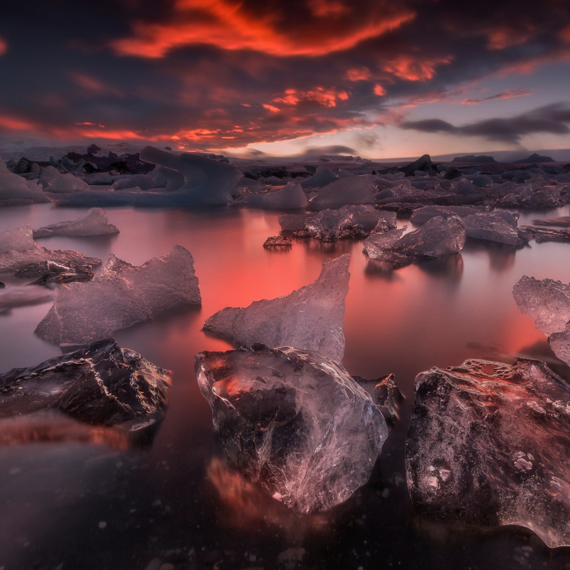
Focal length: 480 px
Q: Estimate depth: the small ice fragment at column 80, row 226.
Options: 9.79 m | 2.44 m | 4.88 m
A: 4.88 m
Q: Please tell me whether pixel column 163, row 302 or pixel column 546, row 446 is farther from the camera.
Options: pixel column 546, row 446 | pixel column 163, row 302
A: pixel column 163, row 302
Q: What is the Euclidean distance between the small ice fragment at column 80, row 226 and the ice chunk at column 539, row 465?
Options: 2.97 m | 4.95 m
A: 4.95 m
